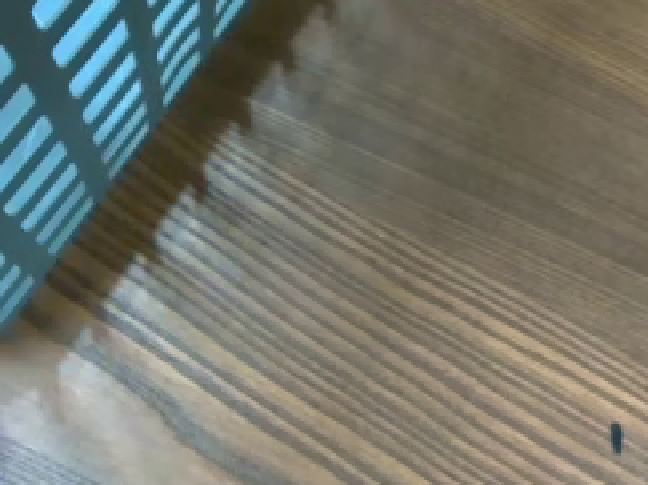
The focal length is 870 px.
[INFO] measured depth of the spot at (596, 62): 41.9 cm
[INFO] viewer distance to the spot at (57, 94): 24.5 cm
[INFO] deeper object, the spot at (28, 75) vs the spot at (316, 123): The spot at (316, 123)
[INFO] farther from lens, the spot at (577, 427) or the spot at (78, 38): The spot at (577, 427)
[INFO] 3D dist the spot at (316, 123) to the spot at (577, 427): 18.1 cm
[INFO] the spot at (572, 230) z-depth: 39.7 cm
